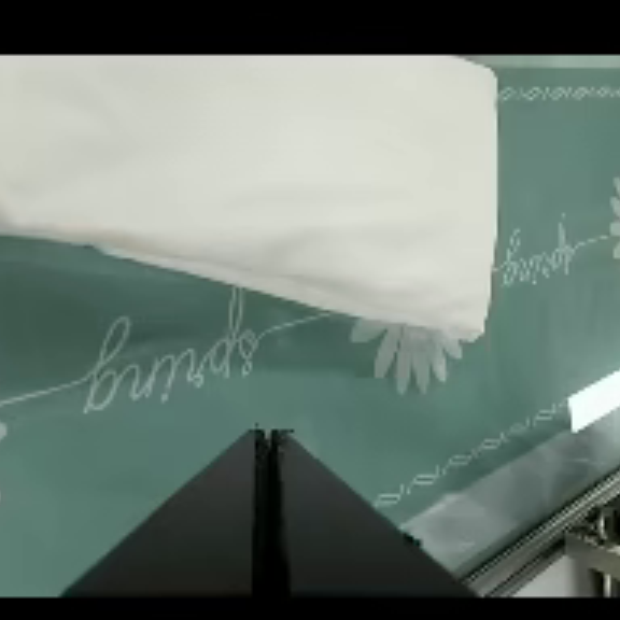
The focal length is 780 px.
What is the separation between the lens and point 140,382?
33.5cm

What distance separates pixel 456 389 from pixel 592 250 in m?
0.201

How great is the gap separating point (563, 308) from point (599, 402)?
9.0 centimetres

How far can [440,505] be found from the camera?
0.474 m

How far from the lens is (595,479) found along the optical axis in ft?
2.002

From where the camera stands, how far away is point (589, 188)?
61.2cm

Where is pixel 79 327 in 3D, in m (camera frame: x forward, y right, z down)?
(0.316, -0.095, 0.007)

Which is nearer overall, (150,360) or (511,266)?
(150,360)

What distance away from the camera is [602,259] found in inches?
24.50

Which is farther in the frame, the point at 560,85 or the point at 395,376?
the point at 560,85

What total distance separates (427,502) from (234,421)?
6.18 inches

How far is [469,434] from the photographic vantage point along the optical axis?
49.7cm

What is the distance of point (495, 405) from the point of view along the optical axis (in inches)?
20.39

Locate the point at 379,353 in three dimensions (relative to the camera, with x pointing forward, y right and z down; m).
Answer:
(0.441, 0.039, 0.025)

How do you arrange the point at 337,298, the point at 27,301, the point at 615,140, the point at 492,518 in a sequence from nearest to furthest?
1. the point at 27,301
2. the point at 337,298
3. the point at 492,518
4. the point at 615,140

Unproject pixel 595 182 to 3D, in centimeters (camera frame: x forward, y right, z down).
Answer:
(61.9, 22.3, -10.0)

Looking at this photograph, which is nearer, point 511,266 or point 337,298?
point 337,298

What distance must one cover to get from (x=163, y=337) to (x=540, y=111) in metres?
0.355

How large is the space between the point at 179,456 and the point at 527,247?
313 mm

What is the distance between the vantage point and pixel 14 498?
29.4cm

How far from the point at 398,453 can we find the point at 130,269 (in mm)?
200

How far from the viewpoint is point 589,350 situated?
1.988 ft

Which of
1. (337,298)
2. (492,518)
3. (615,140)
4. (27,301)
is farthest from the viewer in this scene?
(615,140)
